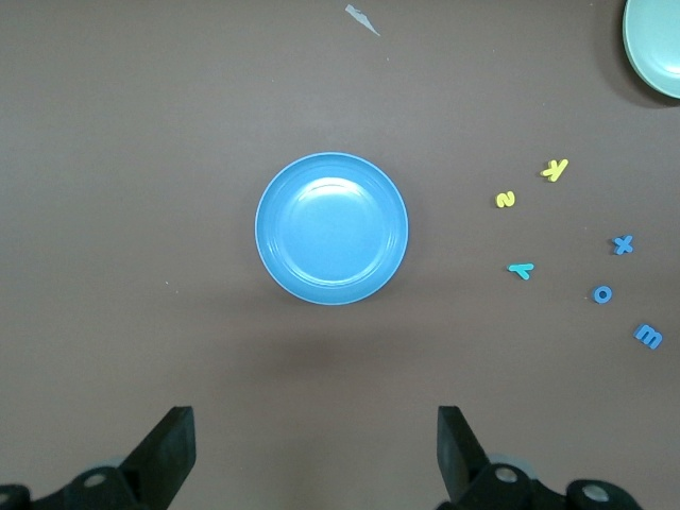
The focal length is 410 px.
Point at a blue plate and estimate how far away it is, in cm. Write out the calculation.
Position in the image: (332, 222)
Endpoints: (255, 228), (407, 228)
Apparent span = 407 − 255 = 152 px
Real span ≈ 19.6 cm
Depth = focal length × real span / apparent span = 410 × 19.6 / 152 = 52.9 cm
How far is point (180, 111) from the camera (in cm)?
52.7
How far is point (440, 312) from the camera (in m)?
0.577
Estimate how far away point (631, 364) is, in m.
0.597
